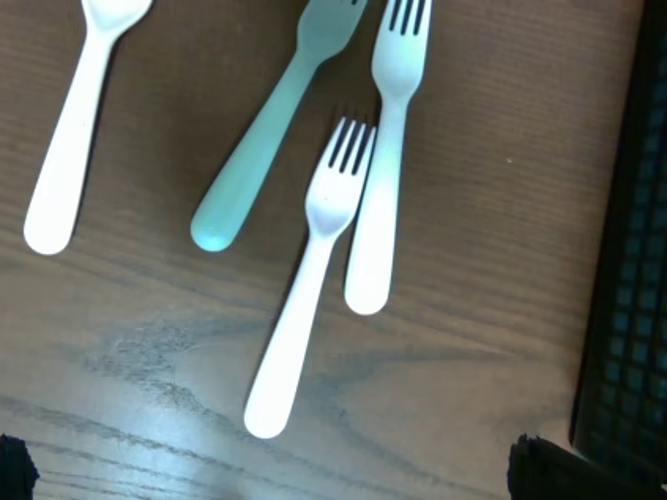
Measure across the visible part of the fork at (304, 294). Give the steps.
Actual span: about 16.4 cm
Endpoints: (263, 437), (355, 122)
Span in pixels = sqrt((355 - 263)^2 + (437 - 122)^2) = 328 px
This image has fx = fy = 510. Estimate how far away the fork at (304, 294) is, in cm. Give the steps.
Distance = focal length * actual span / span in pixels = 510 * 16.4 / 328 = 25.5 cm
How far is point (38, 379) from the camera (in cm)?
25.3
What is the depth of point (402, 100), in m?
0.250
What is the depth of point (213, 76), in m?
0.248
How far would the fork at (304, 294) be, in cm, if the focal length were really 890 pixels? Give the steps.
Distance = focal length * actual span / span in pixels = 890 * 16.4 / 328 = 44.5 cm
